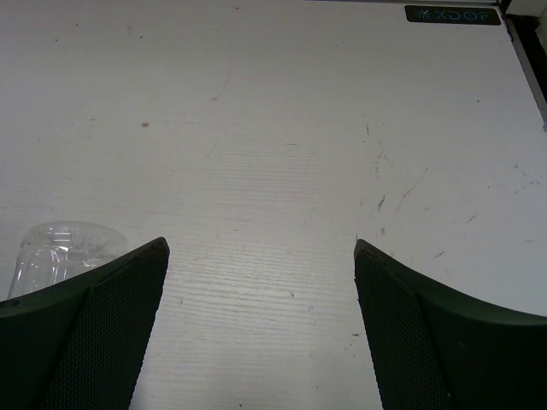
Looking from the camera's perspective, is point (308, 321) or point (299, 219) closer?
point (308, 321)

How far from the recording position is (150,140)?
1.045 ft

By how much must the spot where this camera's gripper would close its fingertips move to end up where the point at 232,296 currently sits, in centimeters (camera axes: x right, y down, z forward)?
(-2.5, 4.8, 9.9)

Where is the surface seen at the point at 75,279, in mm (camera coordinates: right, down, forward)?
(-57, 20, 96)

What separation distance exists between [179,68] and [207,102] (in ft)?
0.204

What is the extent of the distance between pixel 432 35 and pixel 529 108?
0.448 ft

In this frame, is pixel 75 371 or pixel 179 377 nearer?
pixel 75 371

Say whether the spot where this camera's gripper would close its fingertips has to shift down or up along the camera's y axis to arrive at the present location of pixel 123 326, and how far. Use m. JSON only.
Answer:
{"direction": "down", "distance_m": 0.021}

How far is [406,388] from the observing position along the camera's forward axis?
0.090m

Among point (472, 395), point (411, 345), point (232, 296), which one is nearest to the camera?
point (472, 395)

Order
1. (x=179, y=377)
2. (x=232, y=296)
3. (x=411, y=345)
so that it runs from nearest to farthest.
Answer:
(x=411, y=345), (x=179, y=377), (x=232, y=296)

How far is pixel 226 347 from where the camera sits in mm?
232

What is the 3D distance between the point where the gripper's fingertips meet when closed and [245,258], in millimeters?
116

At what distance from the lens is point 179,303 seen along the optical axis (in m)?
0.246

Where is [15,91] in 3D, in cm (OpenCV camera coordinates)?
(-27.5, -12.6, 35.3)

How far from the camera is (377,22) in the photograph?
39.9cm

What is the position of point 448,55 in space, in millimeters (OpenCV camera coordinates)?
(196, -173, 371)

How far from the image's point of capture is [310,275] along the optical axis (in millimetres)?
255

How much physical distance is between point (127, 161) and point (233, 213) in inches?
4.51

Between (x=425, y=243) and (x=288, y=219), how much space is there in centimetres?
11.1

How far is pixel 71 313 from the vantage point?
79 millimetres

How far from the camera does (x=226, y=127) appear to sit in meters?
0.325

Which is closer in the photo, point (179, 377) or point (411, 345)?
point (411, 345)

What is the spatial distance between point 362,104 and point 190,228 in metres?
0.209

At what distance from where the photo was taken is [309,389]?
219 mm

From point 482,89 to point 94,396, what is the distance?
41.1cm

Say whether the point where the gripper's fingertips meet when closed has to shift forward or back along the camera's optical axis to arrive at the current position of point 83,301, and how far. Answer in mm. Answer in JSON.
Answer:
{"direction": "back", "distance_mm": 65}
